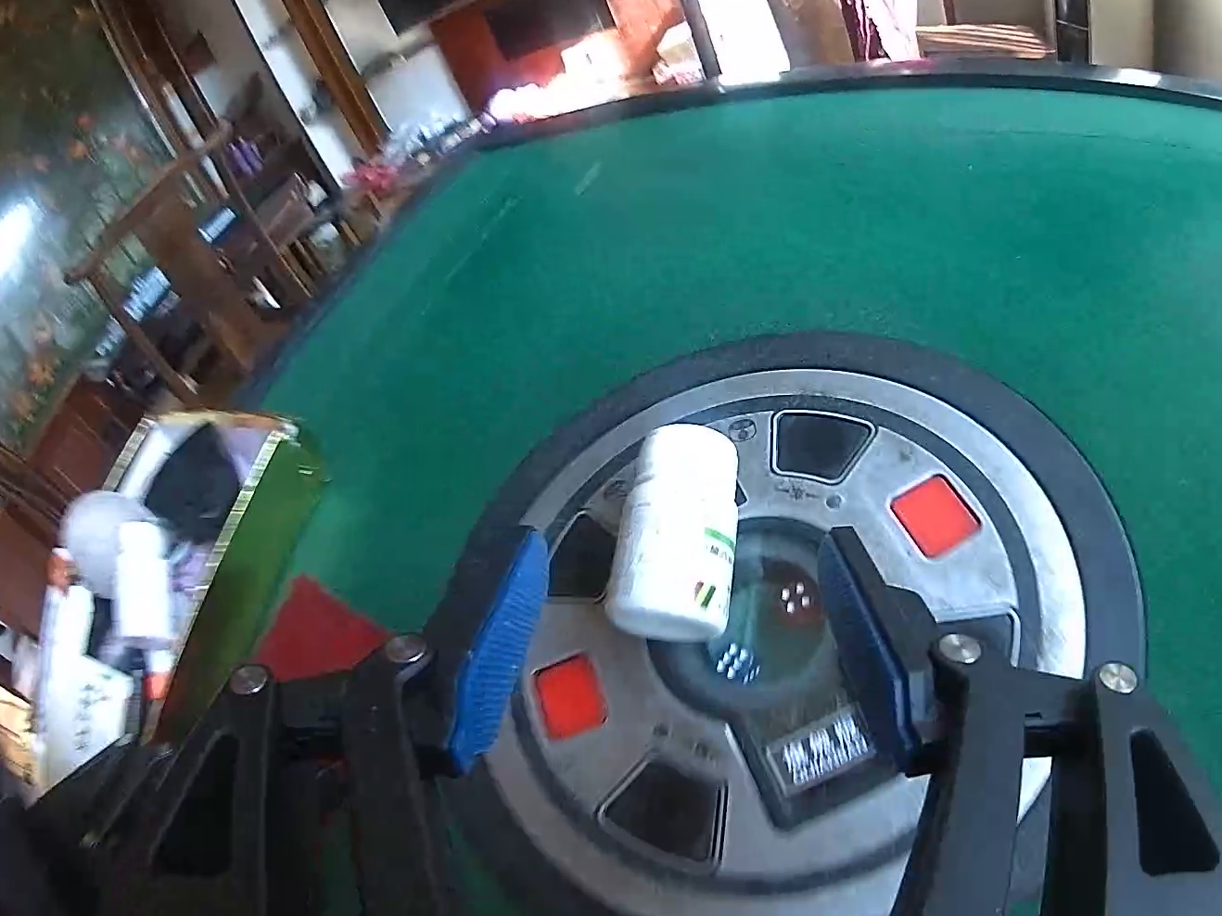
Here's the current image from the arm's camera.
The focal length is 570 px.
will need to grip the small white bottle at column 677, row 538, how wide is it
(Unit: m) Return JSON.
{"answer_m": 0.032}
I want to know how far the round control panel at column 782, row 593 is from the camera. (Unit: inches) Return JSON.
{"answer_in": 6.3}
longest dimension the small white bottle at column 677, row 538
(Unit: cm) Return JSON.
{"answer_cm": 6.2}
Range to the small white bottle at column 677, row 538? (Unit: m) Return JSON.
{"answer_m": 0.145}
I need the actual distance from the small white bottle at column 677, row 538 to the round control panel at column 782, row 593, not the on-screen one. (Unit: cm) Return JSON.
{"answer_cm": 4.1}
